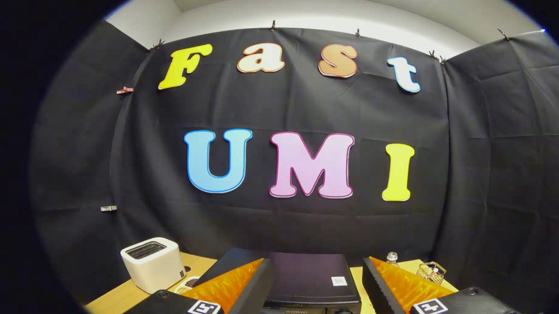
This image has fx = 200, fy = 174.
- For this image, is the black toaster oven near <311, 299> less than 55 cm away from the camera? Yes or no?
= Yes.
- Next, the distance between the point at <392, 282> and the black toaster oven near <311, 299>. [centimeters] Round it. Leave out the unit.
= 26
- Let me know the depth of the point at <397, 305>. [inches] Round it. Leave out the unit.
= 2
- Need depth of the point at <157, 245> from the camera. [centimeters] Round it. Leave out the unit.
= 52
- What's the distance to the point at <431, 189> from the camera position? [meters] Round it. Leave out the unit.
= 0.80
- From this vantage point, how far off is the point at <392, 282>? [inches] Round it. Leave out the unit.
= 3
